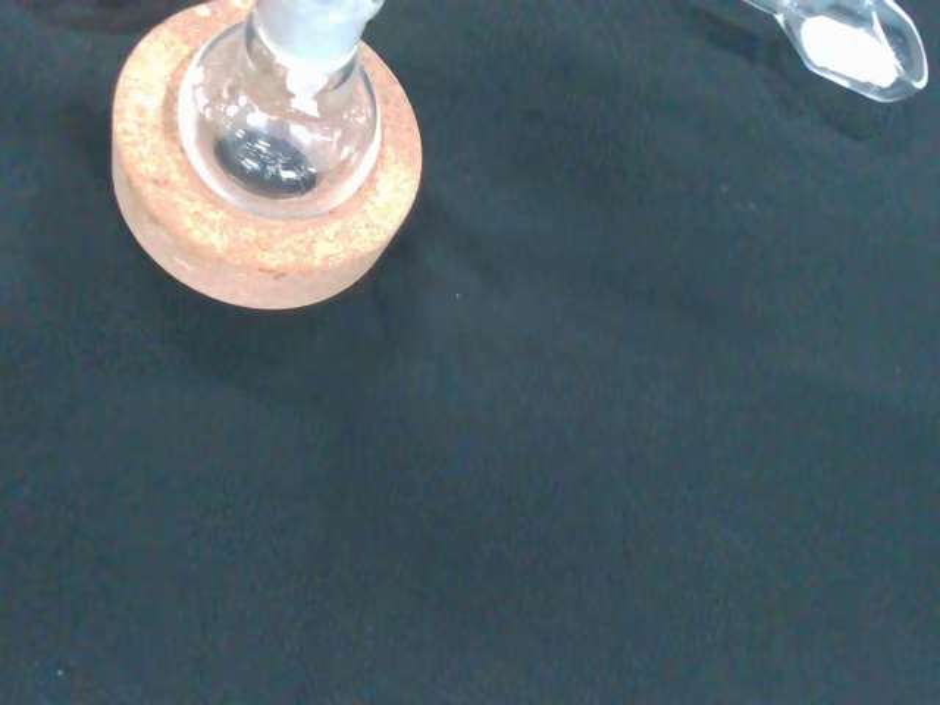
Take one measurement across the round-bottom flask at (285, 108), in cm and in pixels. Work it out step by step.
True size: about 4.9 cm
Edge pixels: (180, 106), (378, 110)
Size in pixels = sqrt((378 - 180)^2 + (110 - 106)^2) = 198 px
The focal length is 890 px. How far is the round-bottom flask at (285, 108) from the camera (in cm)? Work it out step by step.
Depth = focal length * true size / size in pixels = 890 * 4.9 / 198 = 22.0 cm
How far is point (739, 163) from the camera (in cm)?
32.9
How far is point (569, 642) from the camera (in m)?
0.252
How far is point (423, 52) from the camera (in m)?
0.291
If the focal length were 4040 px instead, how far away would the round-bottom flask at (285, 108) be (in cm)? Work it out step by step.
Depth = focal length * true size / size in pixels = 4040 * 4.9 / 198 = 100.0 cm
